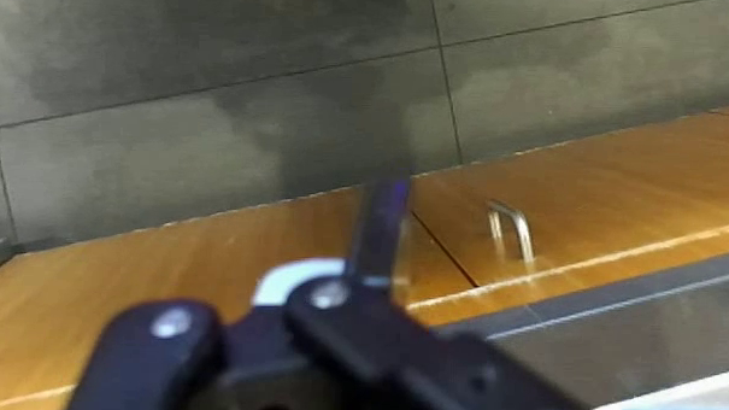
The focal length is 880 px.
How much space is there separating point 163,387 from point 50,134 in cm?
122.2

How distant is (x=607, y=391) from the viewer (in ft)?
1.391

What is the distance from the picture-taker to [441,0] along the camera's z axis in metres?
1.256

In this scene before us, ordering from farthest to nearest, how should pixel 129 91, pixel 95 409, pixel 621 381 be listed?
pixel 129 91 > pixel 621 381 > pixel 95 409

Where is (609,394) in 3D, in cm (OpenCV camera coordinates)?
(11.8, 9.2, 42.4)

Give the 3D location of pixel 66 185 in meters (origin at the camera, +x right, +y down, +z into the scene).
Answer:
(-0.395, -0.030, 1.262)

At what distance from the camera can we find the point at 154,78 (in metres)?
1.249

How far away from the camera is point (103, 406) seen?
0.100 meters

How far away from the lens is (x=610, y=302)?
425mm

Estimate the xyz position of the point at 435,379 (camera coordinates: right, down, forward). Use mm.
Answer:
(8, 18, 93)

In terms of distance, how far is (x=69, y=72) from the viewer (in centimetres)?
124.2

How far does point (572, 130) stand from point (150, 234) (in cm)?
60.8

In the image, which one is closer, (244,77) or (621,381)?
(621,381)

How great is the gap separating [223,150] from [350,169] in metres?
0.176

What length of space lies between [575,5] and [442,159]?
0.304m

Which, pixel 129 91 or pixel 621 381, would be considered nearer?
pixel 621 381

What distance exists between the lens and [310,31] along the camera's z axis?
125.1 centimetres

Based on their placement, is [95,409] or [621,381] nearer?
[95,409]

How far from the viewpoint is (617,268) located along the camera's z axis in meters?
0.515

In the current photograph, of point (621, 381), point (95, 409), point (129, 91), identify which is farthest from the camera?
point (129, 91)

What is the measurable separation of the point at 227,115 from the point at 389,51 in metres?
0.243

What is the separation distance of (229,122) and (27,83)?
0.264 metres

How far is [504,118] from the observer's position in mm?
1286
